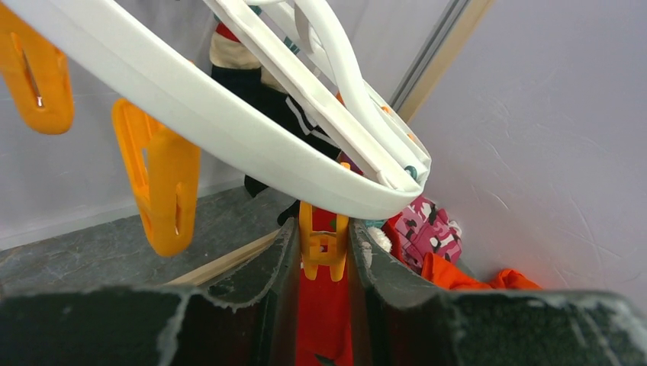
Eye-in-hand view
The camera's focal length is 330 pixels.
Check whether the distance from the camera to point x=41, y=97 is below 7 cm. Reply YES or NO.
NO.

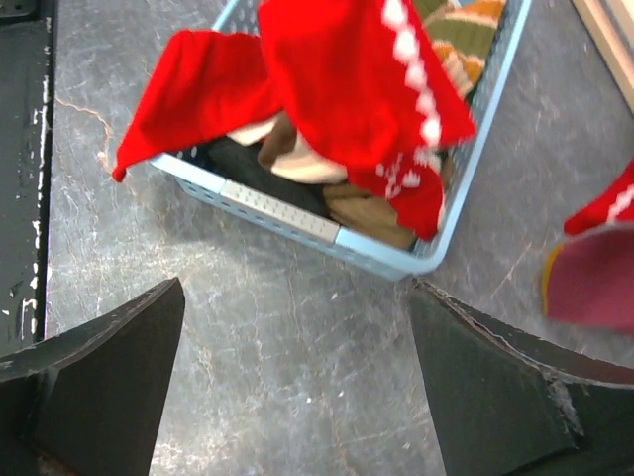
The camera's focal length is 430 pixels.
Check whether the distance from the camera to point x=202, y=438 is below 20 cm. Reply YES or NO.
NO.

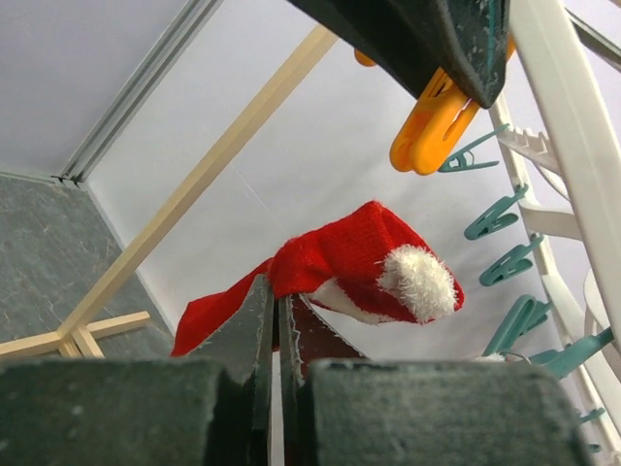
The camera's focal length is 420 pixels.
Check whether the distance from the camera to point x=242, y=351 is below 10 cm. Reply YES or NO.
YES.

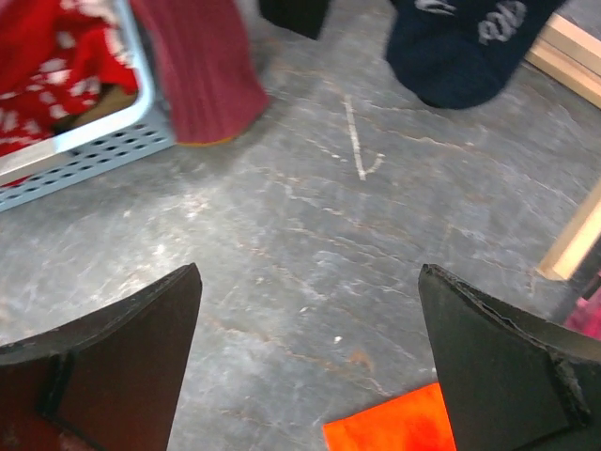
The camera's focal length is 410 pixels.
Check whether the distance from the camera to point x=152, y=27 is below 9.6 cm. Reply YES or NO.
NO.

